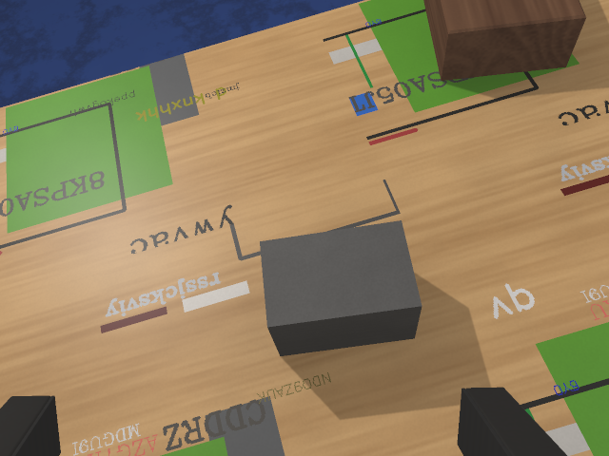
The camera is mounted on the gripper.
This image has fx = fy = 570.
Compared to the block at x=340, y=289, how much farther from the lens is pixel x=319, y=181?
58 mm
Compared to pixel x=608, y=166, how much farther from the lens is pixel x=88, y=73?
1139 mm
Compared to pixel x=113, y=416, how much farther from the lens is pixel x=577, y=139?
39 mm
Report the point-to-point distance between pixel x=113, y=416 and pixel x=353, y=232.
106 mm
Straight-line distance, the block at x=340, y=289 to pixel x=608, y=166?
125 mm
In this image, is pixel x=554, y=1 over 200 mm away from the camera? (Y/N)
Y
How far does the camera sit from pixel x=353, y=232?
191 mm
